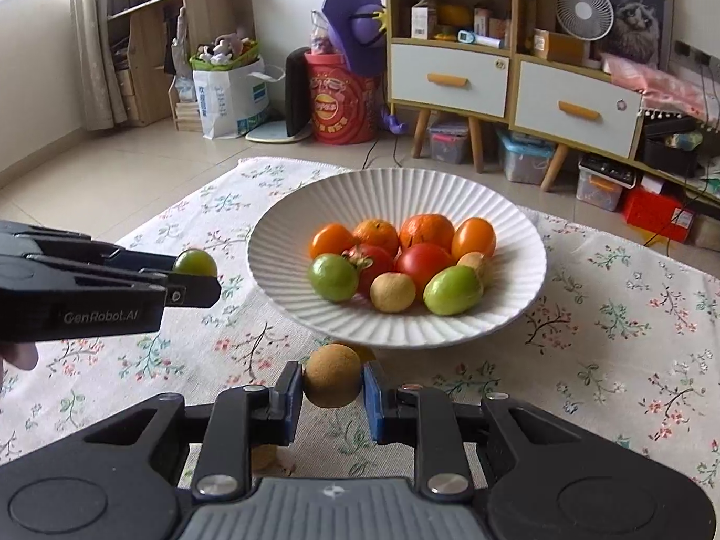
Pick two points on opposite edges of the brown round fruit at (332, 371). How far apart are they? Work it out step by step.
Actual size ≈ 2.4 cm
Opposite edges: (332, 344), (332, 407)
Size in pixels = 407 − 344 = 63 px
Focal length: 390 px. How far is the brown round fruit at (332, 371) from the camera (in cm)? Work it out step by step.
Distance from the camera = focal length × actual size ÷ size in pixels = 390 × 2.4 ÷ 63 = 14.9 cm
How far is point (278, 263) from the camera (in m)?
0.253
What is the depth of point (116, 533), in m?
0.037
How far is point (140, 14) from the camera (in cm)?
145.5
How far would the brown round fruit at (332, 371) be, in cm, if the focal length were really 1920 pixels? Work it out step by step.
Distance from the camera = focal length × actual size ÷ size in pixels = 1920 × 2.4 ÷ 63 = 73.1 cm
